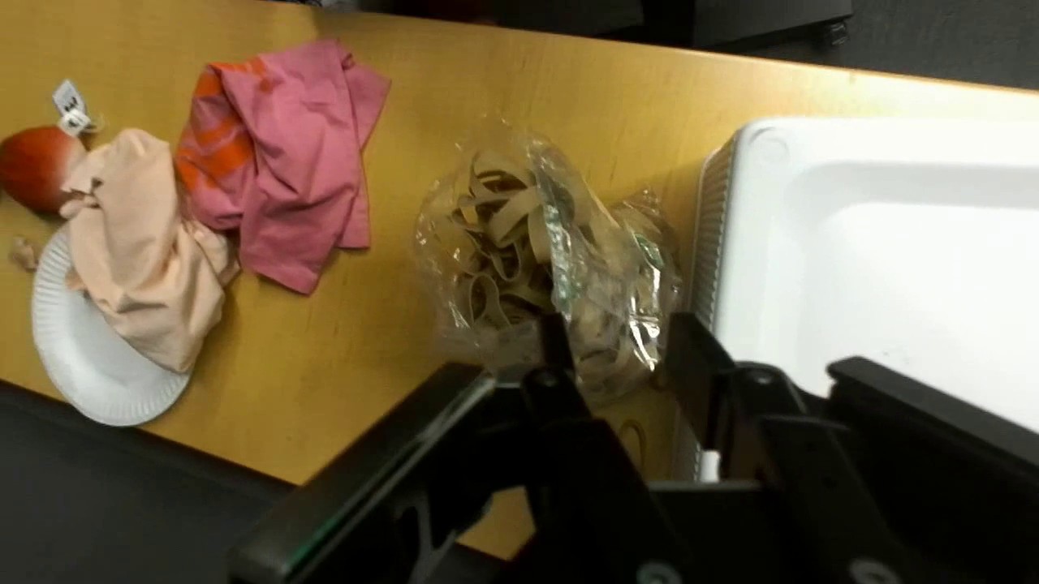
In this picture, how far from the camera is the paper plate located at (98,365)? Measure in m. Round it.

about 0.64m

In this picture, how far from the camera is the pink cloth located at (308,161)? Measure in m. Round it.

about 0.52m

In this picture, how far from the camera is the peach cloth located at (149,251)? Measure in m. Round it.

about 0.53m

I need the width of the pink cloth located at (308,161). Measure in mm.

about 170mm

